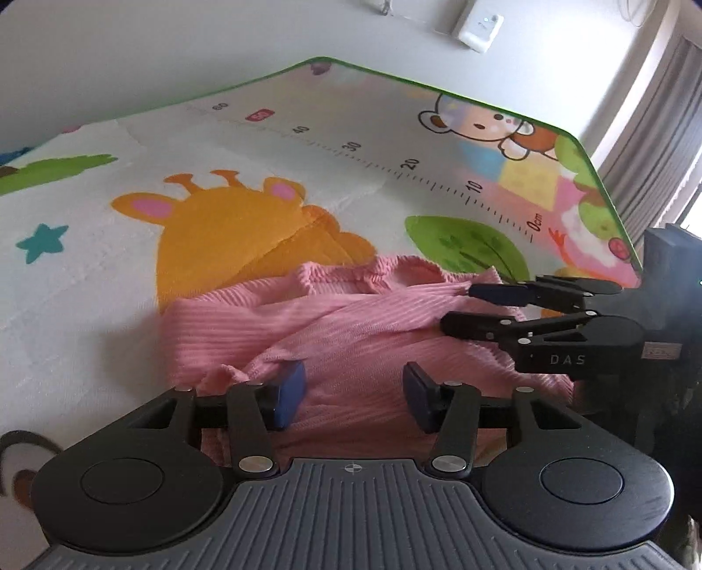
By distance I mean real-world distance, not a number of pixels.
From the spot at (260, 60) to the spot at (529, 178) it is 616 millimetres.
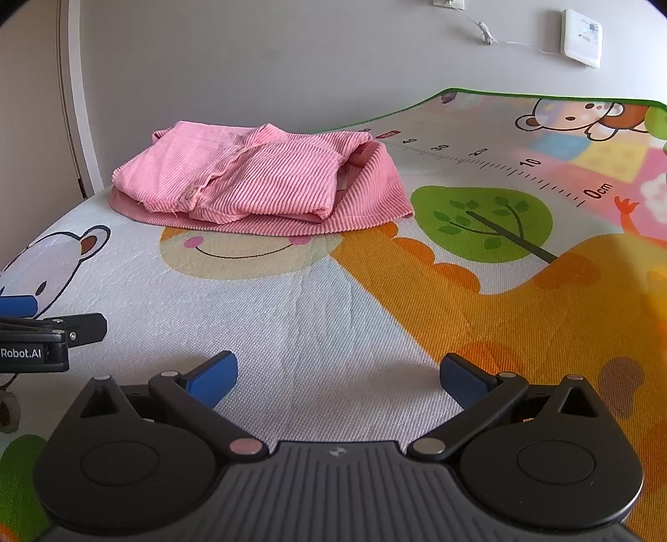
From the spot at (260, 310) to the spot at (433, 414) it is 117 millimetres.
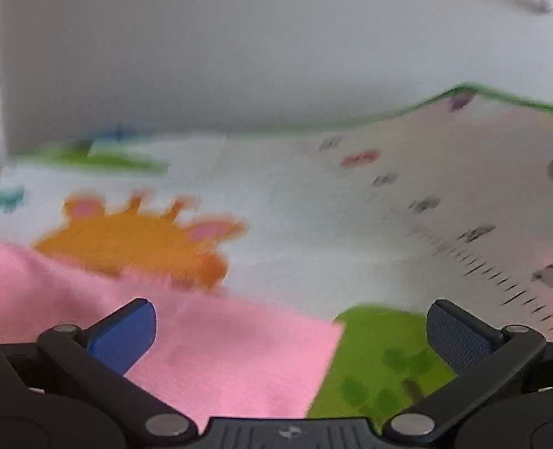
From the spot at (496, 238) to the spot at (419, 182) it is 176 millimetres.
